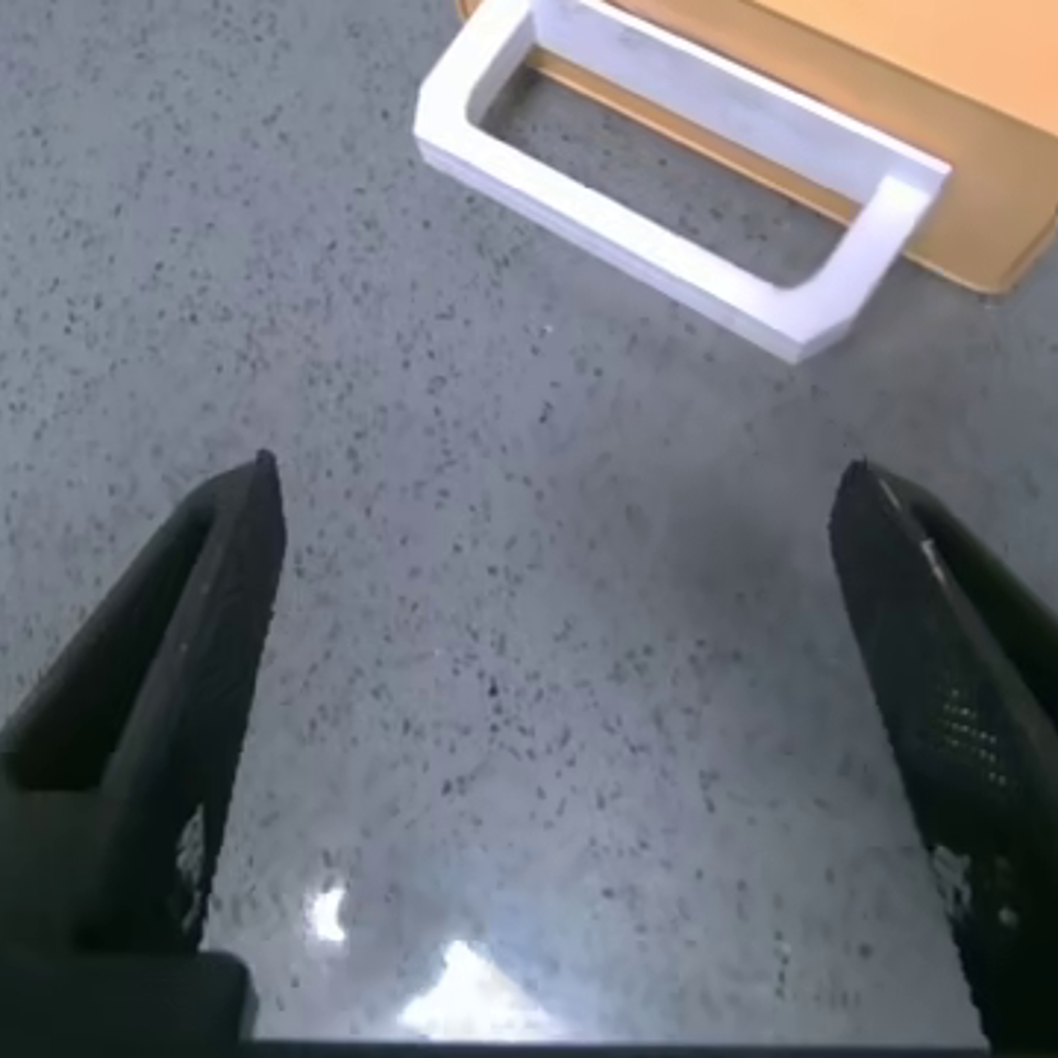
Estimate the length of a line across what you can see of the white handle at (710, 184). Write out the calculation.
Real span ≈ 14.4 cm
Opposite edges: (448, 53), (887, 272)
Apparent span = √((887 − 448)² + (272 − 53)²) = 491 px
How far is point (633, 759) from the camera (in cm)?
27.7
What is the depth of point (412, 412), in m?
0.311
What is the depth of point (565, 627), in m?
0.288
